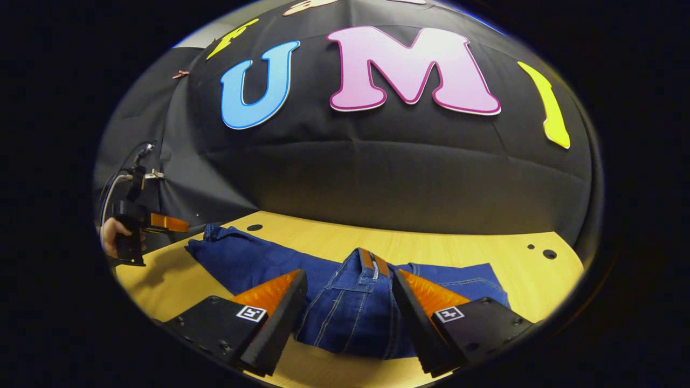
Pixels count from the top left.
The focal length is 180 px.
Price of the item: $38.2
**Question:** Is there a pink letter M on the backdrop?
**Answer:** Yes, there is

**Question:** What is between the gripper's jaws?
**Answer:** Folded blue denim

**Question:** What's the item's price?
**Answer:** The item's price is $38.2.

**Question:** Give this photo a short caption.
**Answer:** Robot gripper handling denim on a table

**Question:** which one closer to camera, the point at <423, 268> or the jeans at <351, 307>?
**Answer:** the jeans at <351, 307>

